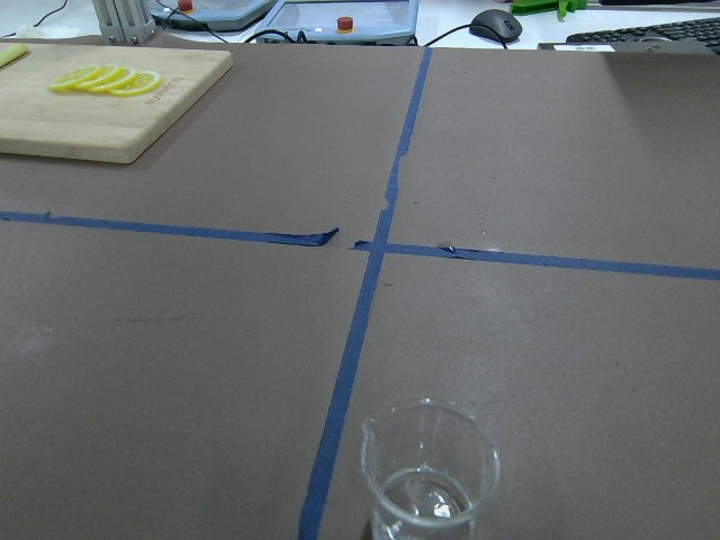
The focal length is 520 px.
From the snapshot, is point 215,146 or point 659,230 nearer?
point 659,230

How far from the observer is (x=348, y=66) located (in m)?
0.619

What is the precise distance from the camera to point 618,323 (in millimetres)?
309

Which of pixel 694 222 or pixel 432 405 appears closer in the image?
pixel 432 405

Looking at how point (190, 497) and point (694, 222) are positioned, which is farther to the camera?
point (694, 222)

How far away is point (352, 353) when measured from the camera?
0.978ft

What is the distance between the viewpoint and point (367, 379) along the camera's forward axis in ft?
0.934

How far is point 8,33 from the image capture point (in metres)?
1.108

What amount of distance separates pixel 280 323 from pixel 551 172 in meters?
0.263

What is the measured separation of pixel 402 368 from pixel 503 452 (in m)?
0.069

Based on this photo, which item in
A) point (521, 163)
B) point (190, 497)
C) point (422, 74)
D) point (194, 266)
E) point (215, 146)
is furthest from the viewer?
point (422, 74)

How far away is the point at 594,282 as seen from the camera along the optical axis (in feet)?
1.099

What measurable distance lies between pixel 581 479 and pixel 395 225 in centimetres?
21.1

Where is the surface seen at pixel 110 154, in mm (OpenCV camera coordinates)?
(-223, -101, 462)

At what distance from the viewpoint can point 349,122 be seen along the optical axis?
515 mm

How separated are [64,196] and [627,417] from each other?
0.438 meters

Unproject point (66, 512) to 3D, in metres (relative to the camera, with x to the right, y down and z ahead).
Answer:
(-0.134, 0.111, 0.236)

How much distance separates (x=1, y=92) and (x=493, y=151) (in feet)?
1.705

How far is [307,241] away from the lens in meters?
0.375

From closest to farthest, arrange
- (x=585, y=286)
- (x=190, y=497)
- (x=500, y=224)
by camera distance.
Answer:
(x=190, y=497) → (x=585, y=286) → (x=500, y=224)

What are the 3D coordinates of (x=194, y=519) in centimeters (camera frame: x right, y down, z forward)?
(-7.5, 11.2, 23.2)

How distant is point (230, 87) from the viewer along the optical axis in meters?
0.588

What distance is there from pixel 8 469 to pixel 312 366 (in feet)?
0.512
